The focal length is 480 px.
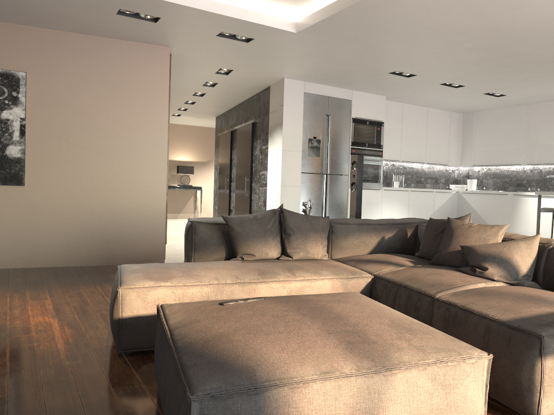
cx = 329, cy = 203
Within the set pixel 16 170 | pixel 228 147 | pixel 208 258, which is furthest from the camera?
pixel 228 147

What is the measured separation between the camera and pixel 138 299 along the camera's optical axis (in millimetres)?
2545

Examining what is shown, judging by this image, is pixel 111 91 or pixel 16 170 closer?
pixel 16 170

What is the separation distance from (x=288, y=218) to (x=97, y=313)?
4.94 feet

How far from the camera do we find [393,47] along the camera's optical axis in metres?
5.18

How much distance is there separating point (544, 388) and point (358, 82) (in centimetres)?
562

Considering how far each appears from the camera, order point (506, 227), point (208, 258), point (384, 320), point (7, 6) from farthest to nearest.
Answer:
point (7, 6) > point (208, 258) > point (506, 227) > point (384, 320)

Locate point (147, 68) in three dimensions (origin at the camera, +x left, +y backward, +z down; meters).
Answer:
(2.05, -5.38, -1.52)

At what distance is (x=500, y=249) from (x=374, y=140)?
5049mm

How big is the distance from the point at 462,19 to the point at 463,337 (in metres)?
3.08

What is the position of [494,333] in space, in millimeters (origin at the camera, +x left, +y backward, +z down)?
(-733, -2119, 581)

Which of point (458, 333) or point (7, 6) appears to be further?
point (7, 6)

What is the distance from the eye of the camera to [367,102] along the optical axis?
7.64 m

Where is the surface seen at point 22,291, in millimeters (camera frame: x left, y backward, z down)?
(2532, -3932, 734)

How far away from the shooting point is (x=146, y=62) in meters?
5.37

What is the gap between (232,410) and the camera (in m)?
1.30

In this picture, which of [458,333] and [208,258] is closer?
[458,333]

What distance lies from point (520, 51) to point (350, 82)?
8.26ft

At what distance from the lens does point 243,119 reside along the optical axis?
8766 mm

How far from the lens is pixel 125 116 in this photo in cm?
530

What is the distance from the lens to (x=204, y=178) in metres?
13.0

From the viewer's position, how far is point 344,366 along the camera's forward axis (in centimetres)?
149

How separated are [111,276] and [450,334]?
357 centimetres
